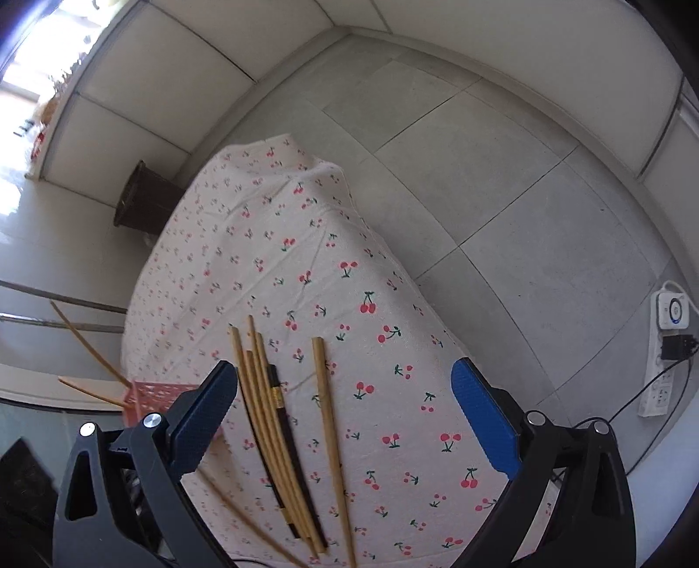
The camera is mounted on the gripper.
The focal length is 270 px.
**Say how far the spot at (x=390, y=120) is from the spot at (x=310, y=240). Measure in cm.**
Estimated: 49.4 cm.

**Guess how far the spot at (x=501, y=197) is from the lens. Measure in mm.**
Around 402 mm.

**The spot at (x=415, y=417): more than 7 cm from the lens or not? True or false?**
true

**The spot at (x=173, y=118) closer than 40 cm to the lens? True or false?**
false

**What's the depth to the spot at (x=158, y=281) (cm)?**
Close to 39.3 cm.

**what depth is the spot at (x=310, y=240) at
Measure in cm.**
Close to 24.4 cm.

